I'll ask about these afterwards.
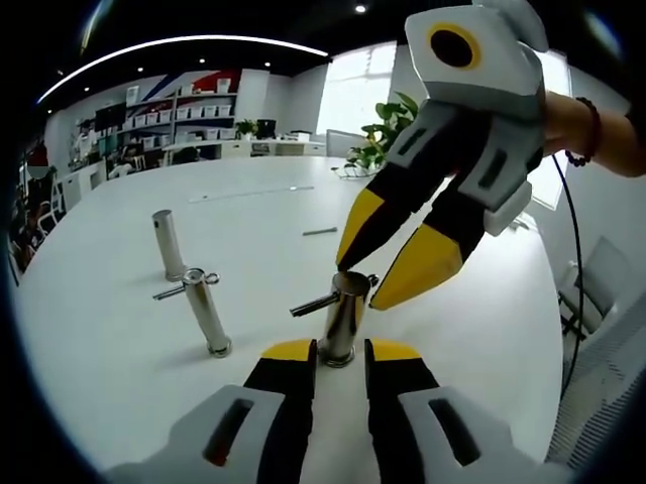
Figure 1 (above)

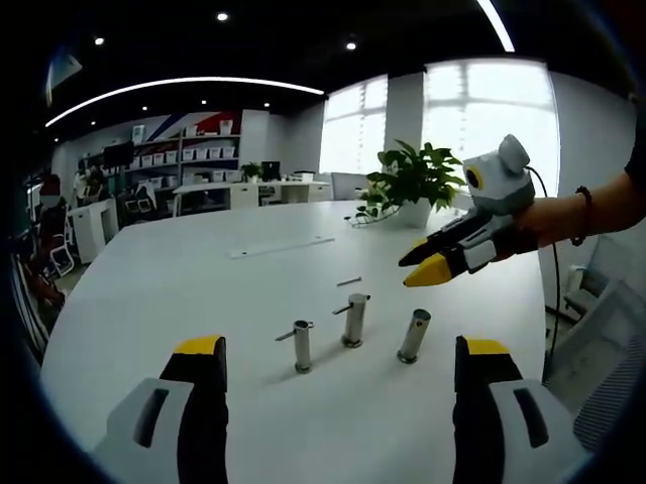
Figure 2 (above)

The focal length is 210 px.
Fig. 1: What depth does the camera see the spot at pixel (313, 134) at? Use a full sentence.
The spot at pixel (313, 134) lies at roughly 4.09 m from the camera.
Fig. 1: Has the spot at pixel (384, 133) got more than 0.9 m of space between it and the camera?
No
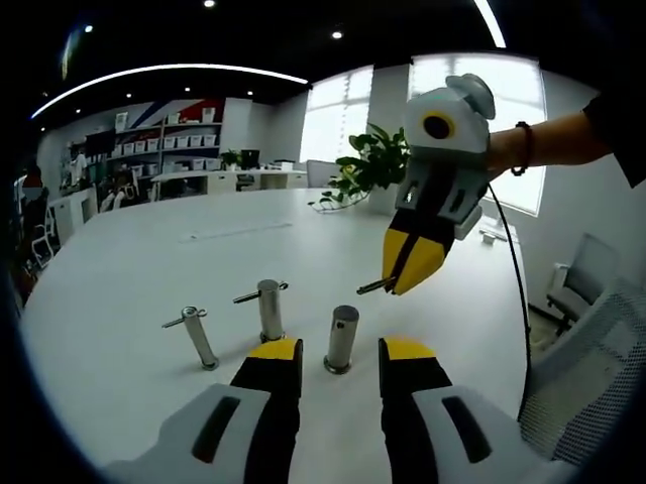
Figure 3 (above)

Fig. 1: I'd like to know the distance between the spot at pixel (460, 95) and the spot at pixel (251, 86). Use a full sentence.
The segment joining the spot at pixel (460, 95) and the spot at pixel (251, 86) has a length of 6.00 m.
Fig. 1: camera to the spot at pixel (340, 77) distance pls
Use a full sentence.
The depth of the spot at pixel (340, 77) is 3.35 m.
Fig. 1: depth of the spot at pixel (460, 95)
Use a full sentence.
The estimated depth of the spot at pixel (460, 95) from the camera is 0.08 m.
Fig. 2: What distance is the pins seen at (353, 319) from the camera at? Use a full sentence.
Seen from the camera, the pins seen at (353, 319) lies at a depth of 0.22 m.
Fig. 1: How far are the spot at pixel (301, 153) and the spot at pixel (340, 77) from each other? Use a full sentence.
The real-world distance between the spot at pixel (301, 153) and the spot at pixel (340, 77) is approximately 2.03 m.
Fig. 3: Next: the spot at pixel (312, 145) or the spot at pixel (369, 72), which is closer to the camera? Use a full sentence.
When the spot at pixel (312, 145) and the spot at pixel (369, 72) are compared by distance to the camera, the closer is the spot at pixel (369, 72).
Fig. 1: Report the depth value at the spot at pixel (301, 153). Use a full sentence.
The depth of the spot at pixel (301, 153) is 3.23 m.
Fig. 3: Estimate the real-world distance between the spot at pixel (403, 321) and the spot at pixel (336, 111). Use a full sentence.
The segment joining the spot at pixel (403, 321) and the spot at pixel (336, 111) has a length of 4.16 m.
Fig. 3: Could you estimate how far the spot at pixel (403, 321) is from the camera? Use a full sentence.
The depth of the spot at pixel (403, 321) is 0.24 m.
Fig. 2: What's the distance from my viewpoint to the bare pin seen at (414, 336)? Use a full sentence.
From where the picture was taken, the bare pin seen at (414, 336) is about 0.20 m away.
